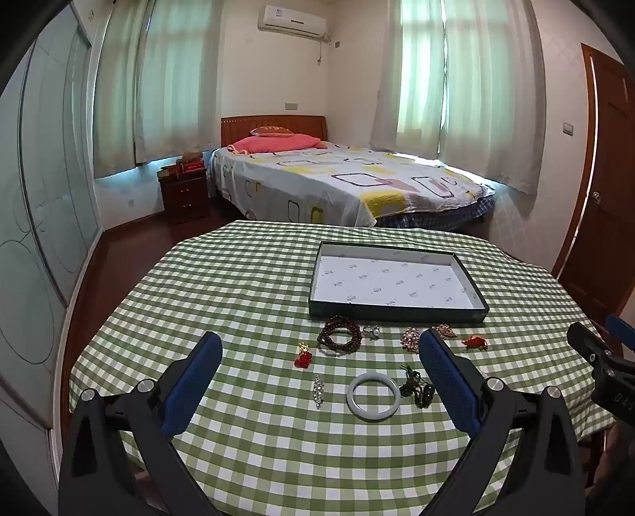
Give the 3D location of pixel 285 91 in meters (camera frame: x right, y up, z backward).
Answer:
(-0.425, 2.074, -2.333)

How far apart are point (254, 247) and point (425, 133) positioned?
1888 mm

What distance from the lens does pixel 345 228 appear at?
720mm

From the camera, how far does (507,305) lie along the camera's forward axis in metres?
0.422

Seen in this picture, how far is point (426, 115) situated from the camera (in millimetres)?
1647

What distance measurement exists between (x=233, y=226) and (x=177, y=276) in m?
0.319

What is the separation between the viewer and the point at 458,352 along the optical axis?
1.077ft

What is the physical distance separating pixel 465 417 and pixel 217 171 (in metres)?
2.361

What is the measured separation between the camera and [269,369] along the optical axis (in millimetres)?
307

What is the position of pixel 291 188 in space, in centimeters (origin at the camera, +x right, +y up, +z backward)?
(-13.4, 35.5, -107.0)

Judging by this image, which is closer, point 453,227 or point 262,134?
point 453,227

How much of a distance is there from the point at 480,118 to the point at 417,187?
1.065 m

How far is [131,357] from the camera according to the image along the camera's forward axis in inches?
11.17

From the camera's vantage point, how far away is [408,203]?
896mm

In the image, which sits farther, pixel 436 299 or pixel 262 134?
pixel 262 134

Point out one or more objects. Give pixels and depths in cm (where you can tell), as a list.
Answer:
- pale jade bangle [373,398]
- coiled dark red bead bracelet [339,335]
- slim crystal pin [318,390]: 28.3 cm
- dark clip [416,387]: 27.9 cm
- small silver ring [371,331]
- red pendant [303,356]: 31.8 cm

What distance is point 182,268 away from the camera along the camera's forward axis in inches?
19.86

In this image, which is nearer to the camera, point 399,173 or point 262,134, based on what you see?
point 399,173
